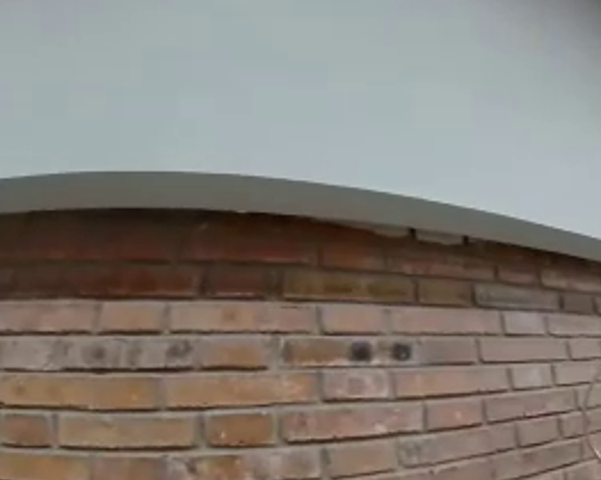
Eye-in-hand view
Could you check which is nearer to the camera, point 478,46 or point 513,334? point 513,334
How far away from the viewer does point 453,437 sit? roughly 500 mm
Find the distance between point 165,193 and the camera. roughly 610 mm
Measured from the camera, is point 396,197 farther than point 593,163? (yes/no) no
